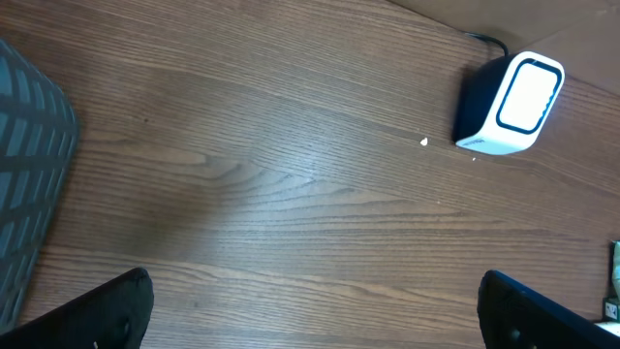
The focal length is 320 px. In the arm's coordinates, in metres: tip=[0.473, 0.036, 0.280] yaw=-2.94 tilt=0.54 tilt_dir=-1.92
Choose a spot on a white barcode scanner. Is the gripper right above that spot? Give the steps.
White barcode scanner: at (513, 88)
Going straight down, the gripper lands at: (236, 204)
Gap right in the picture ≈ 0.321 m
Gap up in the picture ≈ 0.143 m
Picture right, in the arm's axes = (cos(yaw), sin(yaw)) = (cos(-2.94), sin(-2.94)) = (-0.980, -0.200)
Picture up, in the arm's axes = (-sin(yaw), cos(yaw)) = (0.200, -0.980)
Move = gap right × picture right + gap up × picture up = 0.321 × (-0.980, -0.200) + 0.143 × (0.200, -0.980) = (-0.286, -0.204) m
New position = tip + move = (0.473, 0.036) + (-0.286, -0.204) = (0.187, -0.168) m
Distance to move = √((-0.286)² + (-0.204)²) = 0.351 m
Lined up (within 0.02 m)? 0.351 ≥ 0.02, so no
